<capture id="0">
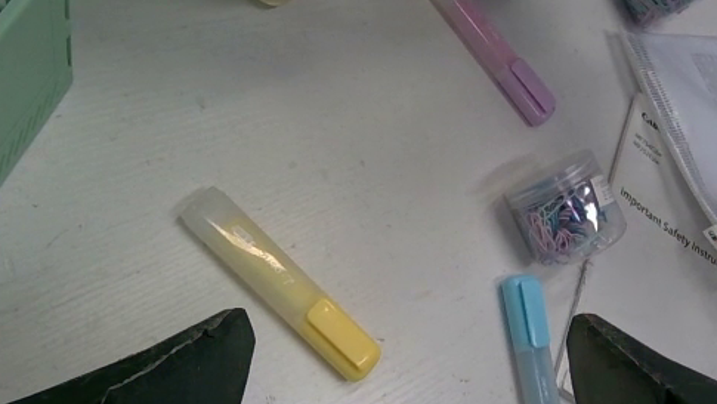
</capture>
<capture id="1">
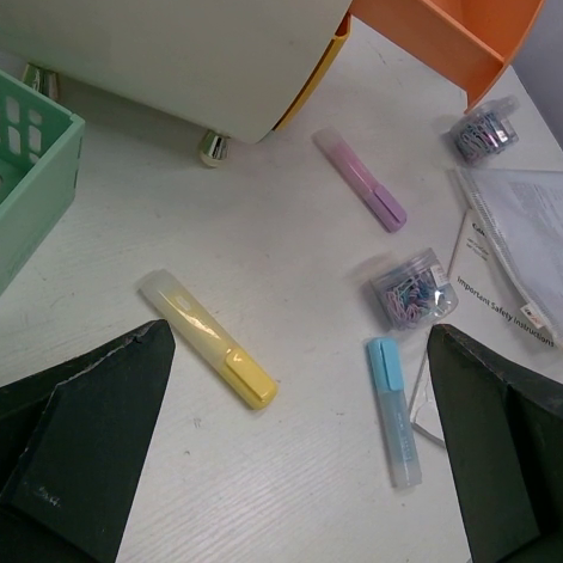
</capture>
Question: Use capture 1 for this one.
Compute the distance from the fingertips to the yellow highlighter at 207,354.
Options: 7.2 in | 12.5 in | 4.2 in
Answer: 7.2 in

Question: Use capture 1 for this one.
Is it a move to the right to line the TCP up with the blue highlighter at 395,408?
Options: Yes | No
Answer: Yes

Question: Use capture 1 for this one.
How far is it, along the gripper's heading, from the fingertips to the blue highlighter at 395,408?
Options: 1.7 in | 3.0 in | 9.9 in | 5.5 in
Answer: 3.0 in

